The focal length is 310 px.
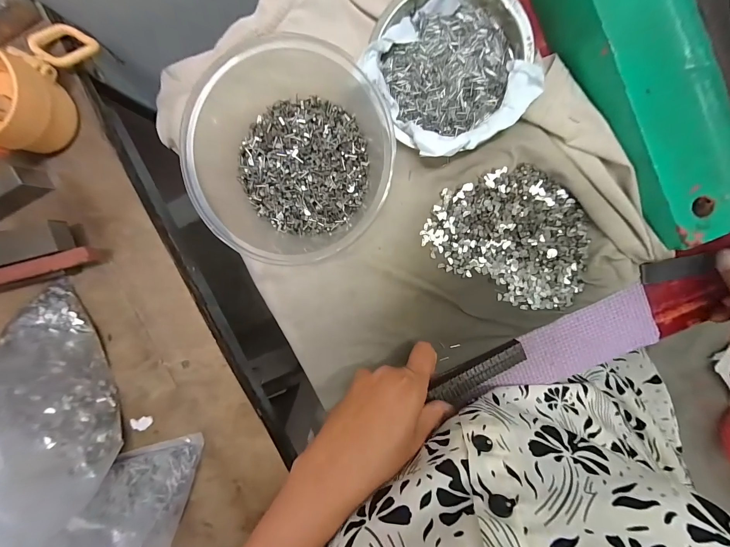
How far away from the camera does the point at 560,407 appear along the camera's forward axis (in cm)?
27.4

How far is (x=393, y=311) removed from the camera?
11.01 inches

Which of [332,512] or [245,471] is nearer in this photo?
[332,512]

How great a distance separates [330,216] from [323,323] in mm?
98

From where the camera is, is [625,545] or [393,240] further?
[393,240]

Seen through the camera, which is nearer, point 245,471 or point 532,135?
point 532,135

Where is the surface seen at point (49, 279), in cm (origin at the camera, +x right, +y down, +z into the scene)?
(-26.1, 0.5, 25.4)

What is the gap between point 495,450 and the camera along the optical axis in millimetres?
200

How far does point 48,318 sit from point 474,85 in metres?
0.40

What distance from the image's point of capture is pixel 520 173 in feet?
0.84

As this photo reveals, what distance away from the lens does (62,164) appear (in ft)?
0.83

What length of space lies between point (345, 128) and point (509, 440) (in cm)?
25.2

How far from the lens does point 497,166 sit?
0.847ft

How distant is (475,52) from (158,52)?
0.35 metres

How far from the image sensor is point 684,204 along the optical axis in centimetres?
21.4

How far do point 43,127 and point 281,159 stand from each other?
168mm

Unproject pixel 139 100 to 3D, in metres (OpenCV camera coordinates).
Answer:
(-0.220, -0.169, 0.300)

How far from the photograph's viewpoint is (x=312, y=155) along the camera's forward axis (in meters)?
0.23

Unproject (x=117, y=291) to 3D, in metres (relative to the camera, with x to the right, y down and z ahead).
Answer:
(-0.214, 0.016, 0.265)

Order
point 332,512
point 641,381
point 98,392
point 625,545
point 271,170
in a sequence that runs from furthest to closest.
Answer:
point 641,381, point 98,392, point 271,170, point 332,512, point 625,545

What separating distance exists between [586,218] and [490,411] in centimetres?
17.6

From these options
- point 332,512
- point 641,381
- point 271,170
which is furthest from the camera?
point 641,381

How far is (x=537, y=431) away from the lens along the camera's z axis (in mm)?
209
